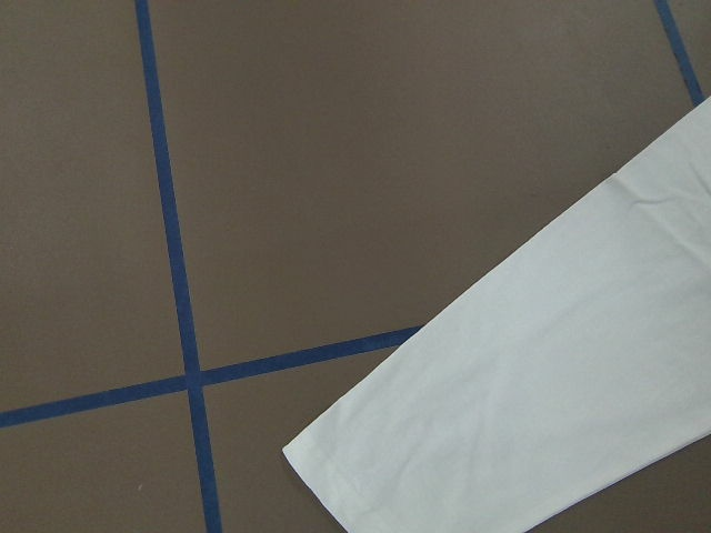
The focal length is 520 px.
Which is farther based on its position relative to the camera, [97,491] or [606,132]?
[606,132]

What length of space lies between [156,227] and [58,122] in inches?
4.47

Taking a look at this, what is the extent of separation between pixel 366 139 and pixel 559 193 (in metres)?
0.145

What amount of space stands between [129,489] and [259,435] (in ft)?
0.289

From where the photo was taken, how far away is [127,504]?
1.074ft

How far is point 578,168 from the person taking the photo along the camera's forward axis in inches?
14.81

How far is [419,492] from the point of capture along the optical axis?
327 mm

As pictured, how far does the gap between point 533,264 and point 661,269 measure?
0.089 metres

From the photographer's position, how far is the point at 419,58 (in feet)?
1.295

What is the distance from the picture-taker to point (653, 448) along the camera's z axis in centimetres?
33.3

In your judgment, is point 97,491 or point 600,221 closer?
point 97,491

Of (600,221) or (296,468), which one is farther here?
(600,221)

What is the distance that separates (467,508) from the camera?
325mm

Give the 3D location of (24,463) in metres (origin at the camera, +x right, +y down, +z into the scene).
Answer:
(-0.214, 0.126, 0.332)

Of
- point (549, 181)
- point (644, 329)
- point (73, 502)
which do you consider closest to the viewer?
point (73, 502)

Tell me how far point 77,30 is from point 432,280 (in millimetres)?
334

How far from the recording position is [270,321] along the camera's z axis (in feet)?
1.156

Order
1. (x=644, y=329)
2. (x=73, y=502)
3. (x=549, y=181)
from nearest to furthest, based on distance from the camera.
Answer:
(x=73, y=502) → (x=644, y=329) → (x=549, y=181)

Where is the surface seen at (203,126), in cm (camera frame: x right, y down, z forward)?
(-11.3, -10.6, 38.3)

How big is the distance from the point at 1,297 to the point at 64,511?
0.493 feet

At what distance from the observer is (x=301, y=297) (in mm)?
356

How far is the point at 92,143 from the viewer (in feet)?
1.245

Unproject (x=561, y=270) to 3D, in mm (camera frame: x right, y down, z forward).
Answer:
(143, 1, 359)
